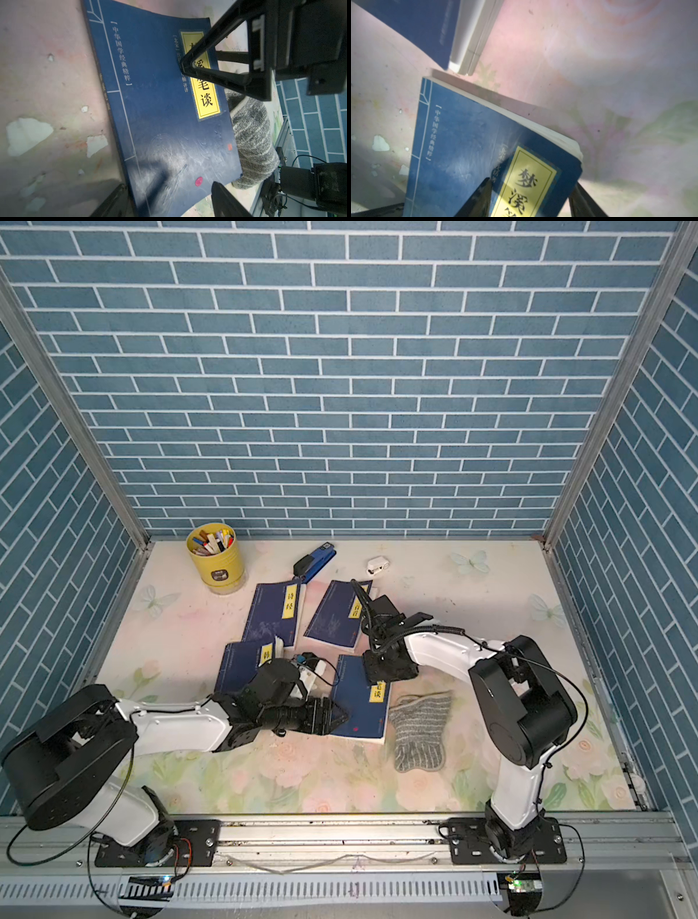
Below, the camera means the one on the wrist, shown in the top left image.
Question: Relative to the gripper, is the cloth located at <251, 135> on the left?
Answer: No.

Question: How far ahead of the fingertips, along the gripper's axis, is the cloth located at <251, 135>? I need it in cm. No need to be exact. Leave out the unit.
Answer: 7

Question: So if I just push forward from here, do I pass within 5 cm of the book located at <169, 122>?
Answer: Yes.

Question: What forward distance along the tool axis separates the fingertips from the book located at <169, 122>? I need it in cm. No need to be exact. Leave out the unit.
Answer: 4

